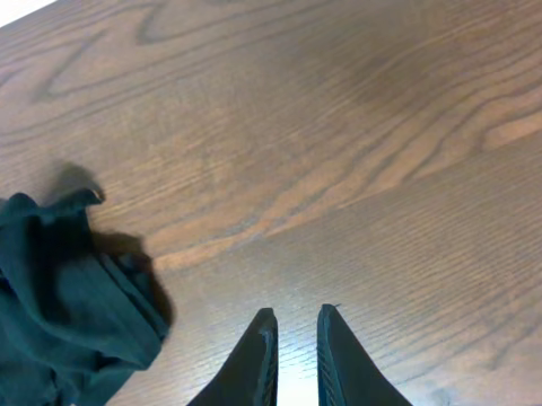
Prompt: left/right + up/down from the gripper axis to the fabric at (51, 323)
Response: It's 21.3 centimeters to the left and 15.7 centimeters down.

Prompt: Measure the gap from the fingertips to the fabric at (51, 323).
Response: Close to 31.5 centimeters.

